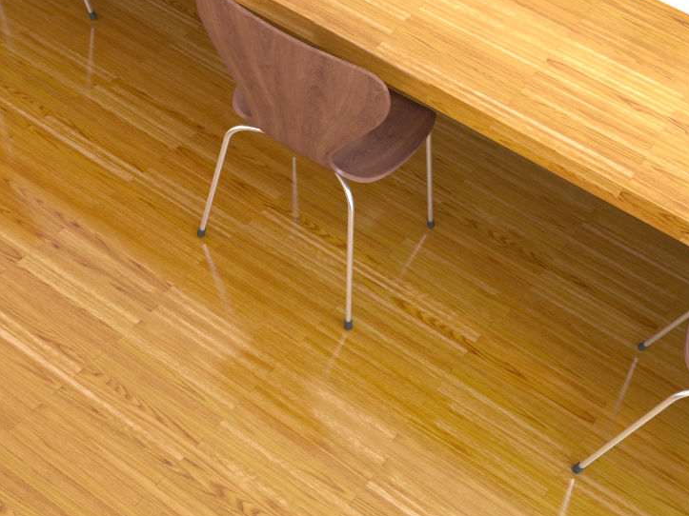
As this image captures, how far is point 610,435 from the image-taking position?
1753 mm

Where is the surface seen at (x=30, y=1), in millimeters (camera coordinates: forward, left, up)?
(2384, 869, 711)

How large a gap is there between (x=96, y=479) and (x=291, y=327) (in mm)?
497

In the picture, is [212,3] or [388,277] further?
[388,277]

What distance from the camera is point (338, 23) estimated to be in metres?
1.52

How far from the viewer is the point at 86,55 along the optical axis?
228 centimetres

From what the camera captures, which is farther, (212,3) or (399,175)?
(399,175)

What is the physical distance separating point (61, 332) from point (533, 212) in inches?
44.9

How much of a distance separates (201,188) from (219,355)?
46 centimetres

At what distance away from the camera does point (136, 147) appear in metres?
2.10

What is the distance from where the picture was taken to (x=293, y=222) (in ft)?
6.60

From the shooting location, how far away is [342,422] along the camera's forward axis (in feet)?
5.63

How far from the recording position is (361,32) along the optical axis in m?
1.51

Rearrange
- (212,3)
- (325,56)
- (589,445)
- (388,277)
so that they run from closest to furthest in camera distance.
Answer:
(325,56), (212,3), (589,445), (388,277)

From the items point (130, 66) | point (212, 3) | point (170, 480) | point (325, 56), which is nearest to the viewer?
point (325, 56)

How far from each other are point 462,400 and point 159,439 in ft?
2.03

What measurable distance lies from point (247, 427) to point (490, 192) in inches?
34.4

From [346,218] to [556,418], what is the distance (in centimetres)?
67

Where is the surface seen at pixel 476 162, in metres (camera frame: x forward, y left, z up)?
(2.19, -0.34, 0.25)

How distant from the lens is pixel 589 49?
155cm

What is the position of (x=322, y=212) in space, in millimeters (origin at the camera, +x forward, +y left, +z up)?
(2035, 52, 109)

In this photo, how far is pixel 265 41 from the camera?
54.4 inches

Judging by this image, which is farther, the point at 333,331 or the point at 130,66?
the point at 130,66
